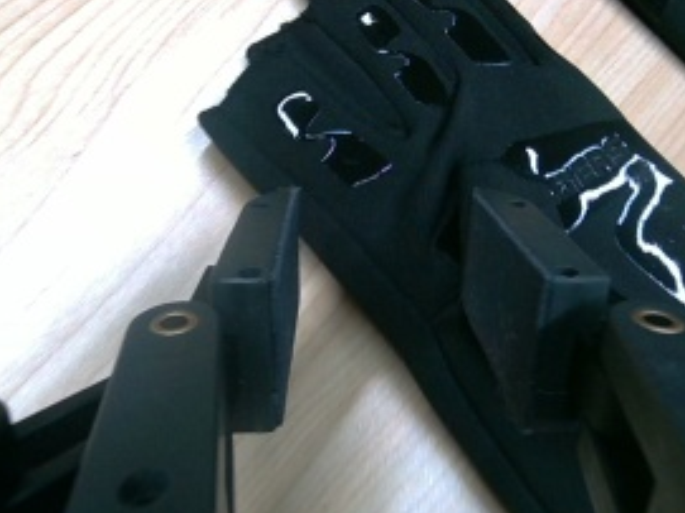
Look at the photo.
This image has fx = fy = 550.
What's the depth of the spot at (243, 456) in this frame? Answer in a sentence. The distance from the camera to the spot at (243, 456) is 4.6 inches.
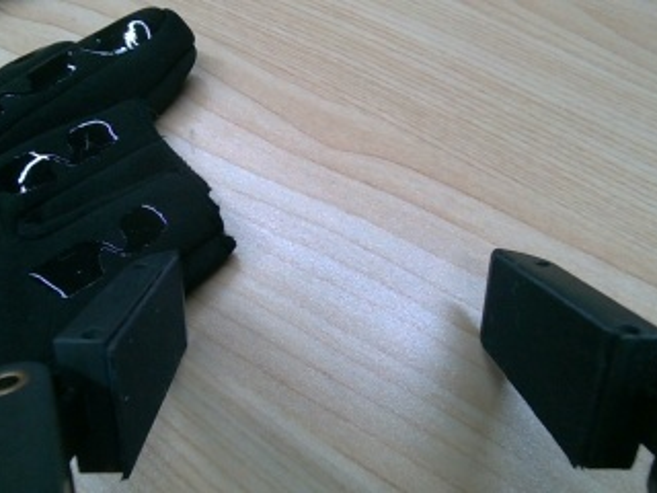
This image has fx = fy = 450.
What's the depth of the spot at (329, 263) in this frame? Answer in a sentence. The distance from the camera to the spot at (329, 263) is 4.6 inches.
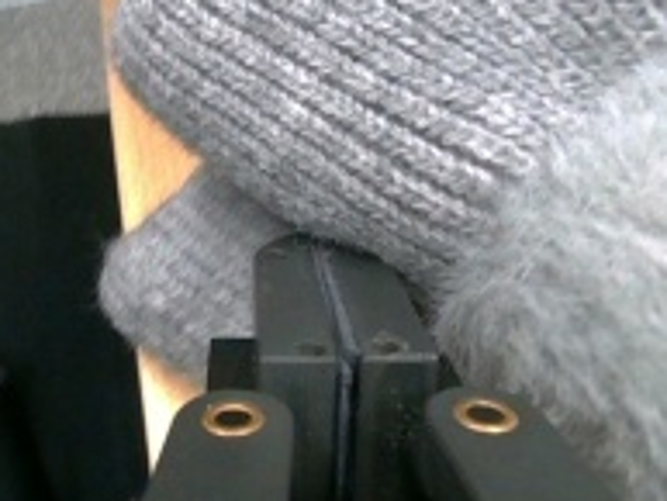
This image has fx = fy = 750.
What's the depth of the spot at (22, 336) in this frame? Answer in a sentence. The distance from the camera to the spot at (22, 336) is 9.0 inches.
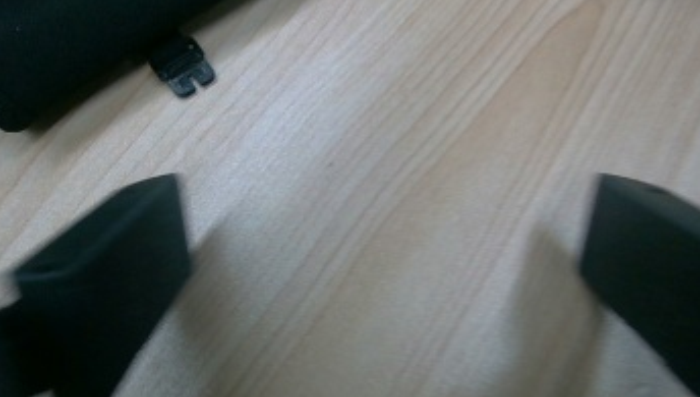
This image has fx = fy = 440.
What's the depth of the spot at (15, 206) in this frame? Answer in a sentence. The distance from the camera to the spot at (15, 206) is 4.1 inches.
